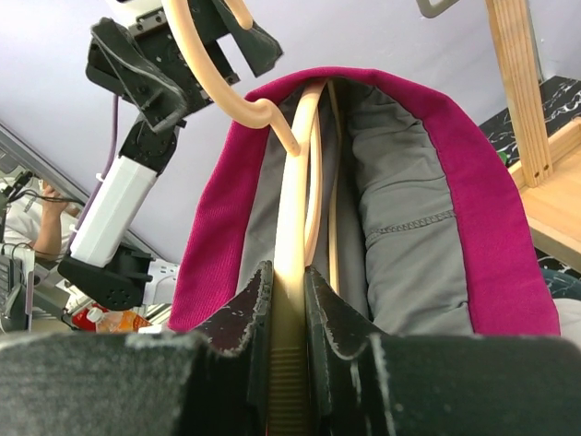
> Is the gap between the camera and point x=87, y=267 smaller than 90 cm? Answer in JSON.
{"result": true}
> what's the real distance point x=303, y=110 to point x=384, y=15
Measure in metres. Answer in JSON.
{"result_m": 0.689}
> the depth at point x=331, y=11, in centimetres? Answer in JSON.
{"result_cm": 72.6}
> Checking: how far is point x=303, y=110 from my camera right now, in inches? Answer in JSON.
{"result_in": 7.7}
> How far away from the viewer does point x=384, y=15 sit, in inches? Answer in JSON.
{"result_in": 29.5}
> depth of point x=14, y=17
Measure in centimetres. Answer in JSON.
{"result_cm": 63.6}
